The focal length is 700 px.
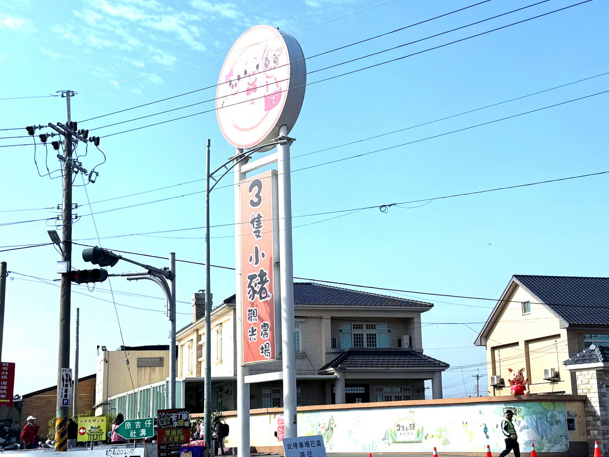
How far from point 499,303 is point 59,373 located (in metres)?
30.0

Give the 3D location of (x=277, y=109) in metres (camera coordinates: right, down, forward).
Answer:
(-0.75, -3.40, 20.25)

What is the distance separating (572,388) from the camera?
2346 cm

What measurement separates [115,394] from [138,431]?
28.6 metres

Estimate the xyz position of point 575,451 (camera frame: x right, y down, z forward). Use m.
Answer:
(8.53, 7.01, 21.78)

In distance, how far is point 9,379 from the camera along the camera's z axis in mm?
24574

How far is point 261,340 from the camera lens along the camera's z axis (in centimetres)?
1967

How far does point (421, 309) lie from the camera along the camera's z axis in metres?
40.9

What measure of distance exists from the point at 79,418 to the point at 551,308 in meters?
25.0

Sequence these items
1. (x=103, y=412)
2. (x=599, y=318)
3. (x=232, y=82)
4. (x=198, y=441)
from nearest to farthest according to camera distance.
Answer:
(x=198, y=441) < (x=232, y=82) < (x=599, y=318) < (x=103, y=412)

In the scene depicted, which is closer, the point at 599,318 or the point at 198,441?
the point at 198,441

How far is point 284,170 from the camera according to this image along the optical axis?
65.1 ft

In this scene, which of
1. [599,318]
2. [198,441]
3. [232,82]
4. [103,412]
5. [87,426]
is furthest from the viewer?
[103,412]

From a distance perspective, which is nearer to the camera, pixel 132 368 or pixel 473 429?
pixel 473 429

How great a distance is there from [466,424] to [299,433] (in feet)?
29.1

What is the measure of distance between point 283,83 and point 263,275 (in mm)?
5491

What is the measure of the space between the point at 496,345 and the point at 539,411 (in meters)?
22.4

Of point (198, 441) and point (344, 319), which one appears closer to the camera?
point (198, 441)

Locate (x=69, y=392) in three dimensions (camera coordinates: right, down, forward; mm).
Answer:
(-6536, 4578, 19729)

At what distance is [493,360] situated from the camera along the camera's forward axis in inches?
1728

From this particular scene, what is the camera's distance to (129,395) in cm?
4418

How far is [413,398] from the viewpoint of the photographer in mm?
39232

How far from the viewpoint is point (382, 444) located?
2607 cm
